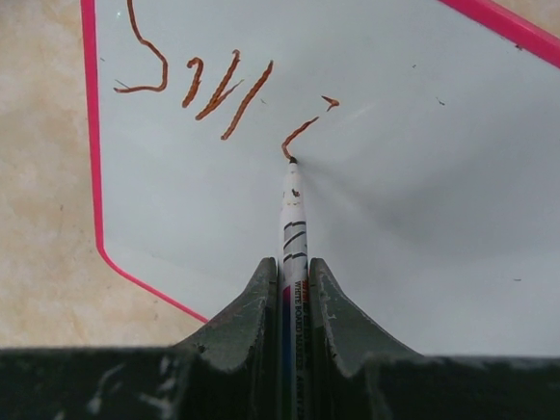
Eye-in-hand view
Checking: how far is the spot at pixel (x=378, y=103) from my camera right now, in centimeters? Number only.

15.1

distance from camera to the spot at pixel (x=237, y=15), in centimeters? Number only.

15.2

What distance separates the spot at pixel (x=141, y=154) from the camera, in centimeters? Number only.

22.7

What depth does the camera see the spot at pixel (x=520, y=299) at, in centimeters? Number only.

18.3

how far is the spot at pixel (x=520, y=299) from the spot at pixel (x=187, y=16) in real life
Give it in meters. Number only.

0.187

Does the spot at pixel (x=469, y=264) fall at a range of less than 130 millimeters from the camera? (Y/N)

N

